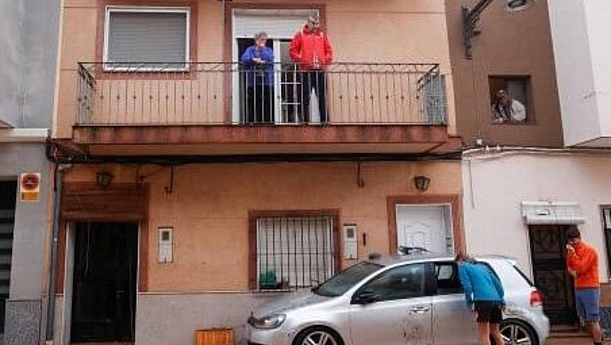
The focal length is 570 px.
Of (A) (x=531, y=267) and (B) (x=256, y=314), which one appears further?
(A) (x=531, y=267)

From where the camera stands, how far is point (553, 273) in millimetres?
10305

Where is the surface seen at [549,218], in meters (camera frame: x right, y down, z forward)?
(4.20, 0.80, 10.13)

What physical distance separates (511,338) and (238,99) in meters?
5.55

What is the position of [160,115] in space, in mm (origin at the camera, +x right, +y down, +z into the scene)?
(-2454, -959, 9556)

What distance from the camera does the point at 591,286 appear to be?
8073 millimetres

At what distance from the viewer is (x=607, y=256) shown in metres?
10.4

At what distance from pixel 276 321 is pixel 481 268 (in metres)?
2.68

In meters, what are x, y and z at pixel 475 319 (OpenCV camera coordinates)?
(2.21, 1.92, 7.58)

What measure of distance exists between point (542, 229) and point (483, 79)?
9.75 ft

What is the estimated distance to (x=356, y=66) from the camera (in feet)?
33.4

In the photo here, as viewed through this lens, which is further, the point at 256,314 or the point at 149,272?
the point at 149,272

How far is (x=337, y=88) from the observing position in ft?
33.1

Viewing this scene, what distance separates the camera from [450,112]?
10342 millimetres

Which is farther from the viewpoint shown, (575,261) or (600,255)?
(600,255)

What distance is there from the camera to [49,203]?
356 inches

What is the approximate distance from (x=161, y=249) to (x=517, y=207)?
6.14 m

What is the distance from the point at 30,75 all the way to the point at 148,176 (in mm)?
2586

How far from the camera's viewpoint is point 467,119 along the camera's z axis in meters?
10.8

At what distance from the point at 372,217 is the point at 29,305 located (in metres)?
5.72

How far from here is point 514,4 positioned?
31.6 ft
